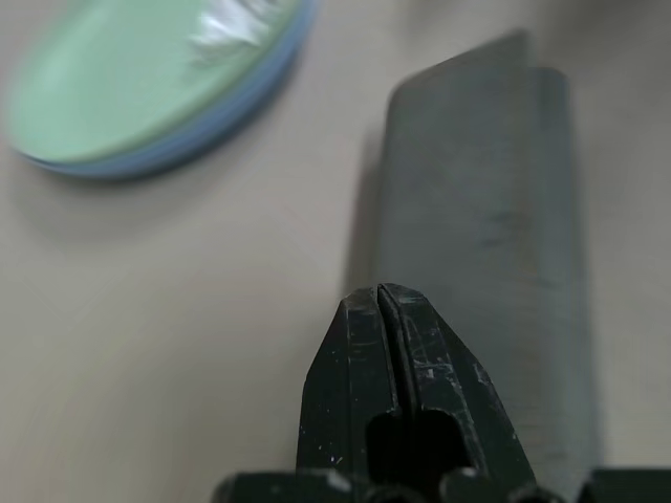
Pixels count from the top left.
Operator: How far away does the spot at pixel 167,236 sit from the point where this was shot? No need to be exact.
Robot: 18 cm.
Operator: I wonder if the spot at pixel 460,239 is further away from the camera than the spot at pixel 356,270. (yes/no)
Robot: No.
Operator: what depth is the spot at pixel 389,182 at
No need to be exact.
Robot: 13 cm.
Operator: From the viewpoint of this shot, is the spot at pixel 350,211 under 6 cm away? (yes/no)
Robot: No.
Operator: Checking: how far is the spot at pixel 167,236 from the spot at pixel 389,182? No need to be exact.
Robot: 10 cm.
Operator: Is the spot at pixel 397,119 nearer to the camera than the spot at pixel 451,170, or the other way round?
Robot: The spot at pixel 451,170.
